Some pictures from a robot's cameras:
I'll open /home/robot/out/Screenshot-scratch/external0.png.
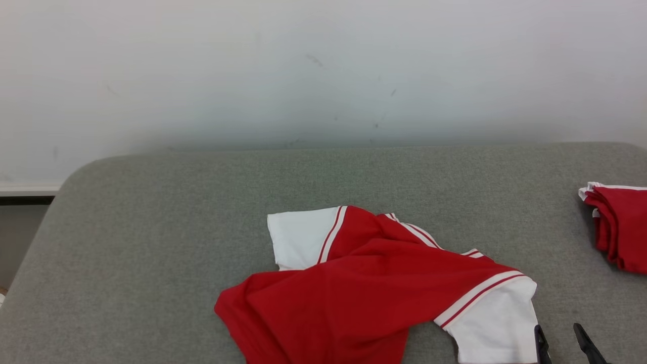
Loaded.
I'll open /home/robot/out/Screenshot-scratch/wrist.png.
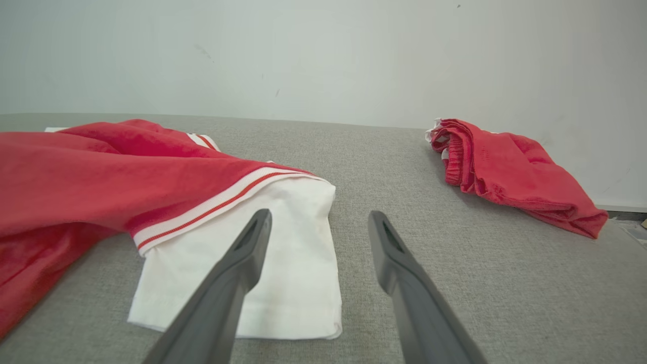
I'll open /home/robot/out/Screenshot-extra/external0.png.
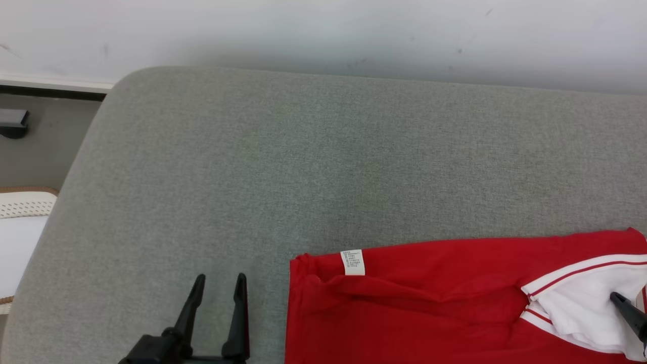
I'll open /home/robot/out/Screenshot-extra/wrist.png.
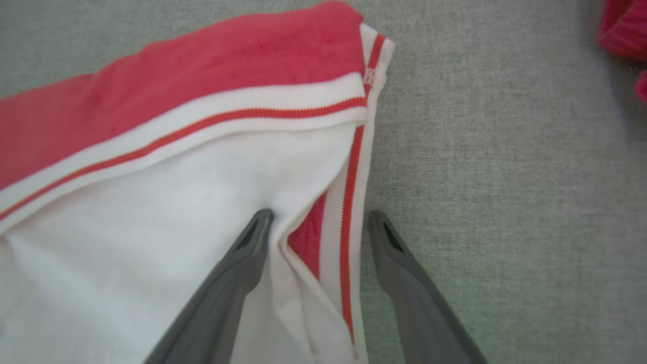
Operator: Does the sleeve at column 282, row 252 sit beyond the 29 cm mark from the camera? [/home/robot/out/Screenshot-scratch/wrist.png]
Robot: No.
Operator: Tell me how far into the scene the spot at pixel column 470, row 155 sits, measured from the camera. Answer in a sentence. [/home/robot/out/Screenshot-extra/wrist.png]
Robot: The range from the camera to the spot at pixel column 470, row 155 is 9.2 cm.
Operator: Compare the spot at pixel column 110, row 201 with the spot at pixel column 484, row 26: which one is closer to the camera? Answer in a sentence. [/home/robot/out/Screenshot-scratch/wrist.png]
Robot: Between the spot at pixel column 110, row 201 and the spot at pixel column 484, row 26, the lens is nearest to the spot at pixel column 110, row 201.
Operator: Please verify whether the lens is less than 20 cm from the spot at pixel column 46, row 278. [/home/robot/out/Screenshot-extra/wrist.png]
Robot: Yes.
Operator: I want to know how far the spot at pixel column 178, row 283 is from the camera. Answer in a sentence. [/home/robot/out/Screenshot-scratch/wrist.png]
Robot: The distance from the camera to the spot at pixel column 178, row 283 is 15.2 cm.
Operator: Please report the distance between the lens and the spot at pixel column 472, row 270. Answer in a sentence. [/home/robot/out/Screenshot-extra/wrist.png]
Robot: The camera is separated from the spot at pixel column 472, row 270 by 8.9 cm.
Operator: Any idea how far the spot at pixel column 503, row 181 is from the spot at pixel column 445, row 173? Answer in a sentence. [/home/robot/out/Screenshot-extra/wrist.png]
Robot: Between the spot at pixel column 503, row 181 and the spot at pixel column 445, row 173, the distance is 2.1 cm.
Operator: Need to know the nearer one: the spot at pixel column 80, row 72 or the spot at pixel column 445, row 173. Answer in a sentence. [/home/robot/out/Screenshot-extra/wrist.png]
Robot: Between the spot at pixel column 80, row 72 and the spot at pixel column 445, row 173, the one that comes first in depth is the spot at pixel column 445, row 173.
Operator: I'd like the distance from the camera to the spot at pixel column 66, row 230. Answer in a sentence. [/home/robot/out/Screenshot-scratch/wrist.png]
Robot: In camera coordinates, the spot at pixel column 66, row 230 has a depth of 15.5 cm.
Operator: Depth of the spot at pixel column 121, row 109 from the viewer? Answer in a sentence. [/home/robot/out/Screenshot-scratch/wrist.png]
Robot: The spot at pixel column 121, row 109 is at a depth of 60.6 cm.
